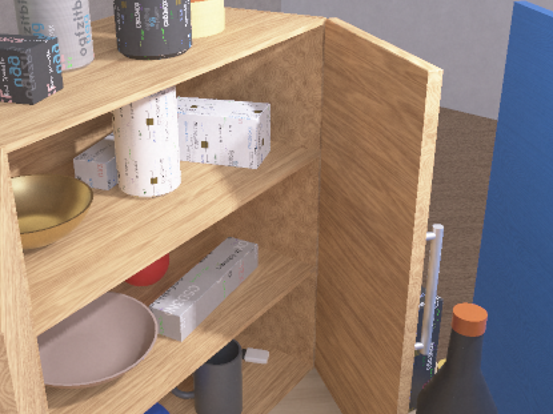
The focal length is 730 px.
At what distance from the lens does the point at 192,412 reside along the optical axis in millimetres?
1011

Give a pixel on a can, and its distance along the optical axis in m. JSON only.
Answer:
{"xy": [53, 3], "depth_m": 0.659}

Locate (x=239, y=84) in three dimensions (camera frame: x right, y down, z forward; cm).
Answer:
(-5.1, -16.6, 98.4)

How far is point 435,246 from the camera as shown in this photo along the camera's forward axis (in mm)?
803

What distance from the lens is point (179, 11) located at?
0.72 metres

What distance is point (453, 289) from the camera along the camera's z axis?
2881 mm

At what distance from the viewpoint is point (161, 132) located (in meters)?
0.80

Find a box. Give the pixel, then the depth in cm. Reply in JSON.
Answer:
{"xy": [13, 68], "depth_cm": 59.6}

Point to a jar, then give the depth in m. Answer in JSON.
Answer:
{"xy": [148, 145], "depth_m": 0.795}

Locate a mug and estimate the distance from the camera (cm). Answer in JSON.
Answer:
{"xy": [217, 386], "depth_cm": 96.5}

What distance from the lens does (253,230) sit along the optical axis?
1.07 meters

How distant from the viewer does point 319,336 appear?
42.28 inches

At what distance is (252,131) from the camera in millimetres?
884

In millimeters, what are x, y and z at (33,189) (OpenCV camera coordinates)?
(-275, -19, 795)
